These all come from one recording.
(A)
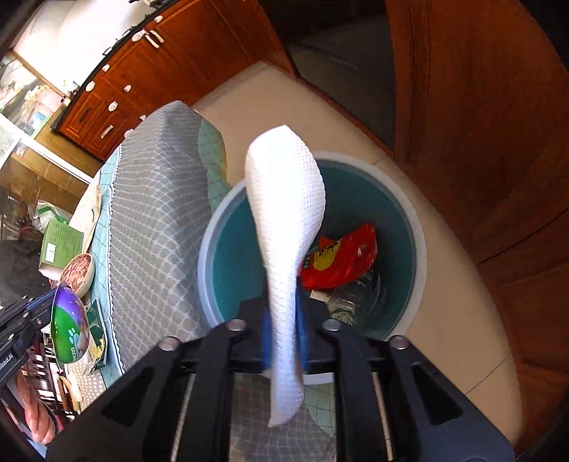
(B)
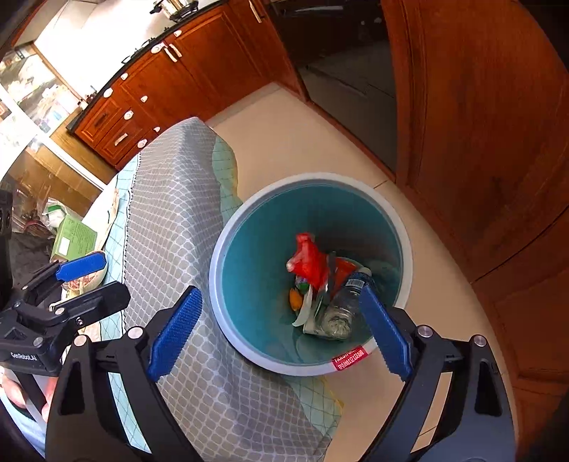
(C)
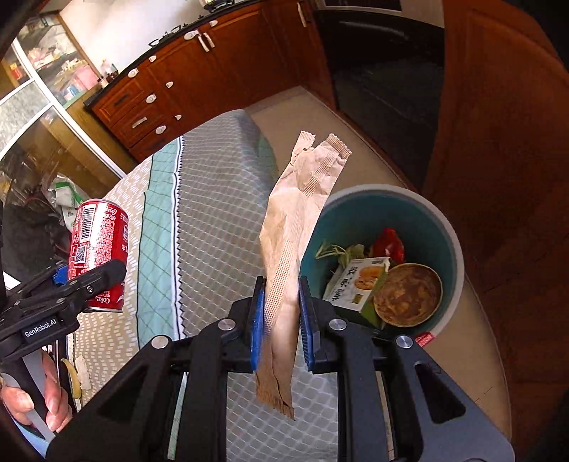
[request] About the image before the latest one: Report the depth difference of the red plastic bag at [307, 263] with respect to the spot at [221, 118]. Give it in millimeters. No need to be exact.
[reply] -962 millimeters
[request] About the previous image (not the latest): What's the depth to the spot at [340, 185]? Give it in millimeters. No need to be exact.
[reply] 250 millimeters
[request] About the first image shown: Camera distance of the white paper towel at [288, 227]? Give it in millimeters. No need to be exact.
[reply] 111 millimeters
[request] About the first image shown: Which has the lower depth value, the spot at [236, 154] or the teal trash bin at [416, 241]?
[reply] the teal trash bin at [416, 241]
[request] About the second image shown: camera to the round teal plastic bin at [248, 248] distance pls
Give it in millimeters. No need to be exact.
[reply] 302 millimeters
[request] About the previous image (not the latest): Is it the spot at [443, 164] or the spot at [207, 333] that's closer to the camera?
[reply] the spot at [207, 333]
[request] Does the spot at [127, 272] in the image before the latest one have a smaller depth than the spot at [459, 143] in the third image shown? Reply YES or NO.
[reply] YES
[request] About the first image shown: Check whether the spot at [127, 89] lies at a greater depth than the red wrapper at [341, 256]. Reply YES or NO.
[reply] YES
